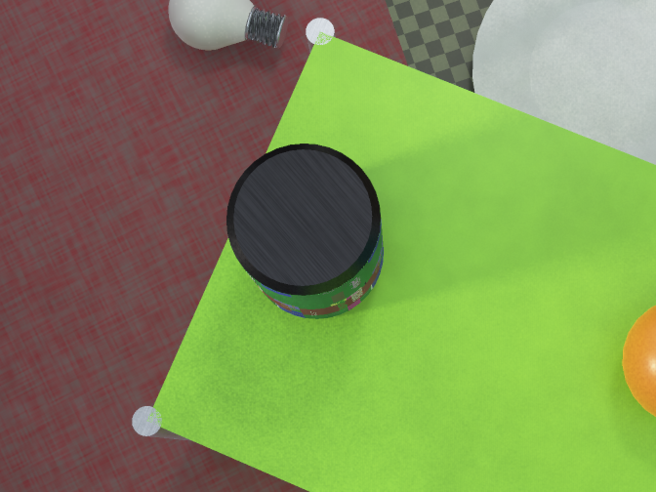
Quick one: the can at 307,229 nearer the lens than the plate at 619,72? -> Yes
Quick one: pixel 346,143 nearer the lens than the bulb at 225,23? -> Yes
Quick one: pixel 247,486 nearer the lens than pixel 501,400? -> No
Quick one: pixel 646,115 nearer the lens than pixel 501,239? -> No
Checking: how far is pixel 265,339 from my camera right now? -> Roughly 71.4cm.
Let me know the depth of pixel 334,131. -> Roughly 73.2cm from the viewpoint.
